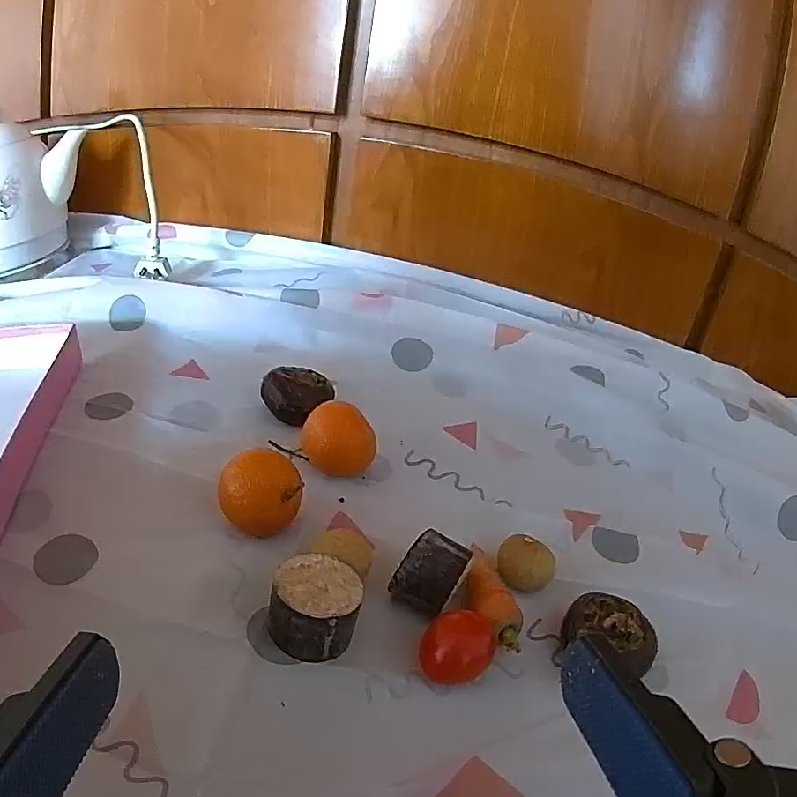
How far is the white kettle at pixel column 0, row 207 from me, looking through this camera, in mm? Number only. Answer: 399
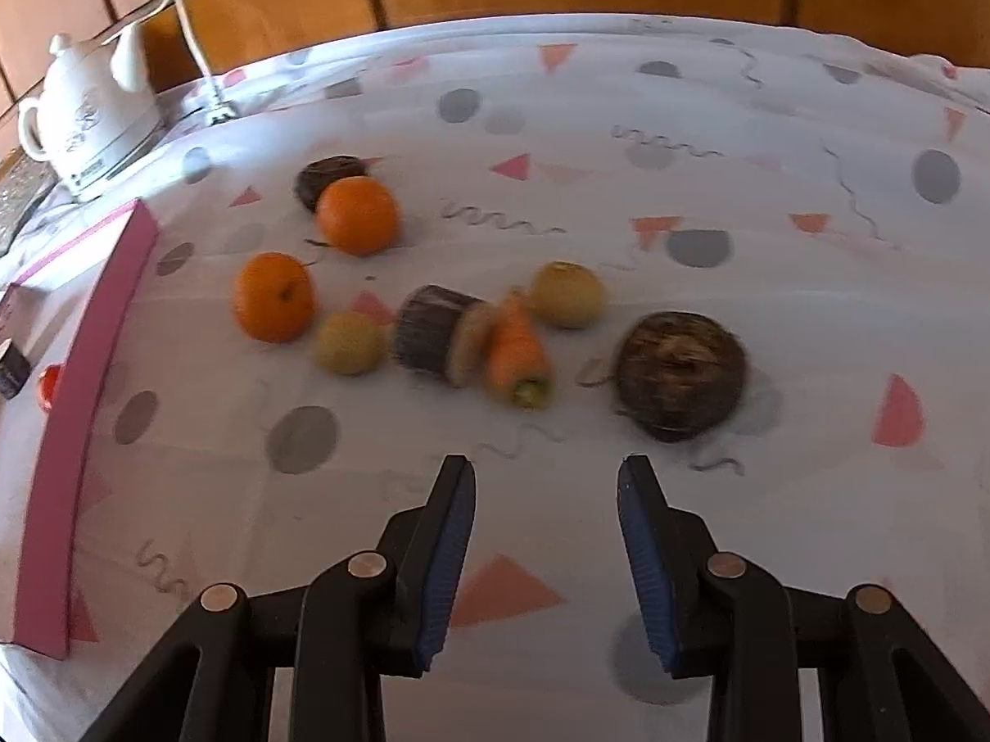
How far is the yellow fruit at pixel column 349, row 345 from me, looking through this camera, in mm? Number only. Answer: 179
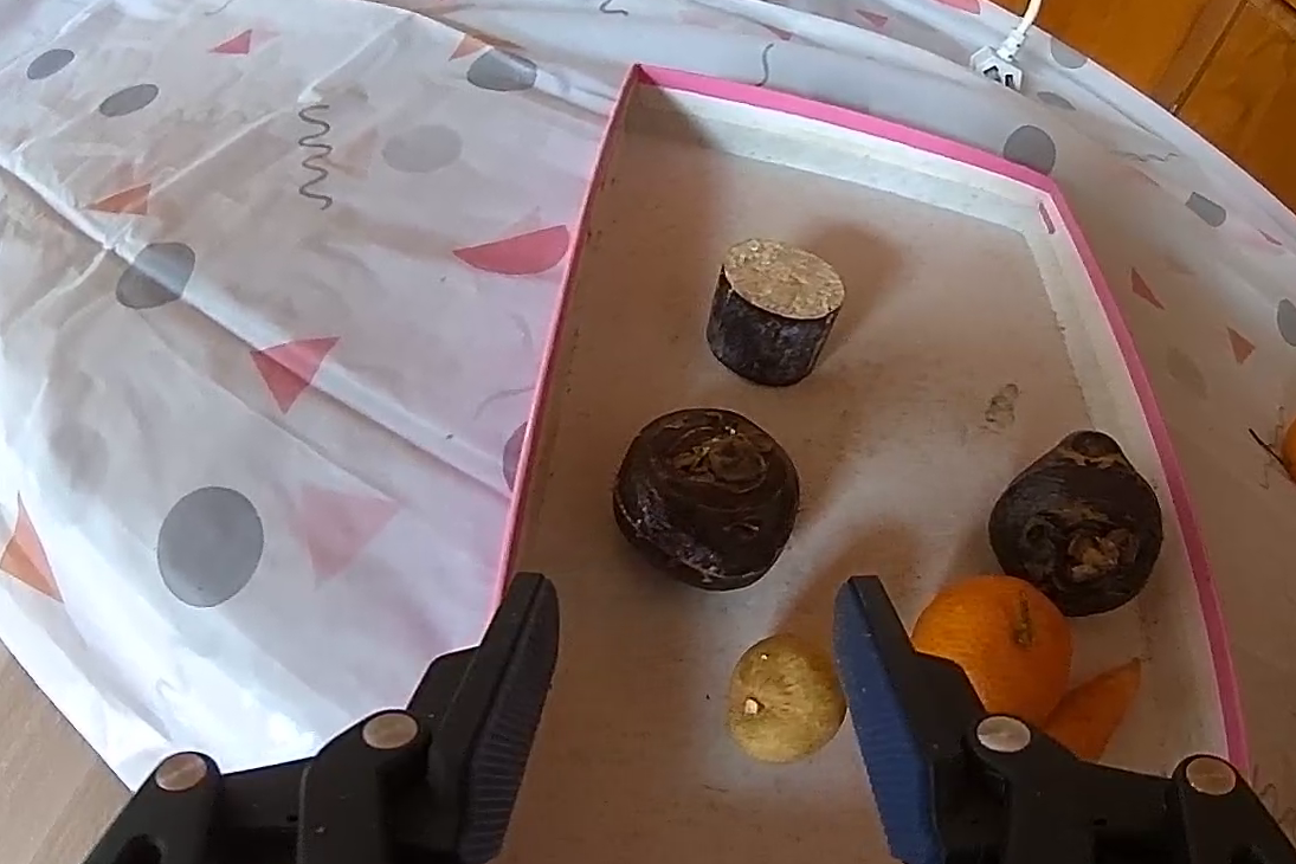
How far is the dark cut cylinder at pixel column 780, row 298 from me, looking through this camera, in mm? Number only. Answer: 188
